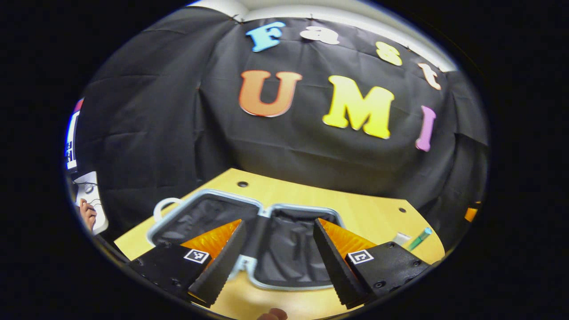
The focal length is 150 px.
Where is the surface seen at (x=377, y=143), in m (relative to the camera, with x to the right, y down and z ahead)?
(0.458, -0.107, 0.579)

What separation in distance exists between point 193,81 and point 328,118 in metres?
0.79

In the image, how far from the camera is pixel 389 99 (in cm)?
50.7

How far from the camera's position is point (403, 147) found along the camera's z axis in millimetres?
552

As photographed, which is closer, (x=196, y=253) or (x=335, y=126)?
(x=196, y=253)

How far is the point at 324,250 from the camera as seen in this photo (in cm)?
9.6

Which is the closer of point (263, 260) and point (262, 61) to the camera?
point (263, 260)

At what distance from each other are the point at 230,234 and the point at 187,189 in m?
0.82

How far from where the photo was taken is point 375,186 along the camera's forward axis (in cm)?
64.7

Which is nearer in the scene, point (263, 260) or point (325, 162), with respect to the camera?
point (263, 260)

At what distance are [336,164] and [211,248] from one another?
65.2 centimetres

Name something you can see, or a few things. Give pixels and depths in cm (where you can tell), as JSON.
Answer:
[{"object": "small suitcase", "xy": [268, 211], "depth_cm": 35.5}, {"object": "wooden table", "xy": [369, 213], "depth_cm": 48.7}, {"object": "white tube", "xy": [402, 238]}, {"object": "blue-green bottle", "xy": [420, 238]}]

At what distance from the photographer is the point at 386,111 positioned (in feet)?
1.74

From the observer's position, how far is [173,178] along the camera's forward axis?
25.09 inches

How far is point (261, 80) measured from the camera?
2.002 feet

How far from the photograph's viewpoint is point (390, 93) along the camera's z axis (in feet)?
1.63

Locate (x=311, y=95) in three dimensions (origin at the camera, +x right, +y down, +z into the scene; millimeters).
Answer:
(134, -363, 594)

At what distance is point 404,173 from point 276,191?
72.1cm
